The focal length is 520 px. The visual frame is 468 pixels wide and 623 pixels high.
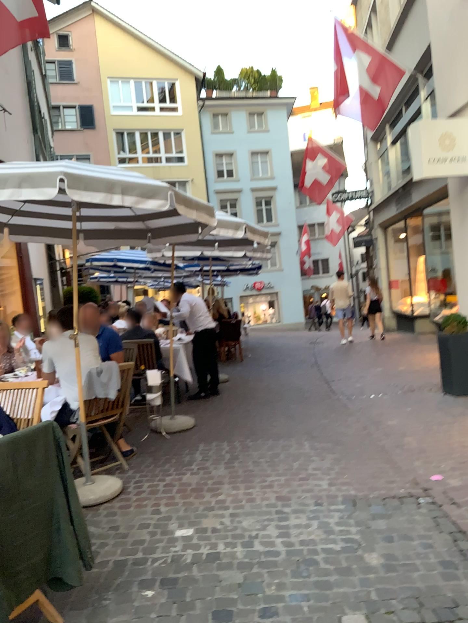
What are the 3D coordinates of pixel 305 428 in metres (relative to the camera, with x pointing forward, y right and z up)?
(4.82, 0.66, -1.14)

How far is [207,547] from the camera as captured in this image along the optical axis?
2771 mm

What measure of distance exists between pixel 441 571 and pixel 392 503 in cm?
78

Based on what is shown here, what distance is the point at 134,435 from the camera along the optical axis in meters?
4.91

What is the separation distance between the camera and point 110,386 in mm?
3930

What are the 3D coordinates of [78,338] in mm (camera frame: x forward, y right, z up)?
(4039, -1200, -261)

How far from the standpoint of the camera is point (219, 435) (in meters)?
4.75

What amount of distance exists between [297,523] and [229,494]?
0.64 m

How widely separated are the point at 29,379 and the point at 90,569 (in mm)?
1419

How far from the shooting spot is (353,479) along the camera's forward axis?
143 inches

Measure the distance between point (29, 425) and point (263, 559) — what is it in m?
1.36

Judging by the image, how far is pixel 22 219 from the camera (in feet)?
13.8

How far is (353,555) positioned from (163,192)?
2174mm

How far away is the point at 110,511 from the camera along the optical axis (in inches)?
134

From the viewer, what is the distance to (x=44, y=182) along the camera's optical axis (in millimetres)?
2732

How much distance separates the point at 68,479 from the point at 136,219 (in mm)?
2635

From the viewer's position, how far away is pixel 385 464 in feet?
12.7

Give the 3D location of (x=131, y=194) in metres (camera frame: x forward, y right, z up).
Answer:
(2.90, -0.56, 0.61)

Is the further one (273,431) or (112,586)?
(273,431)
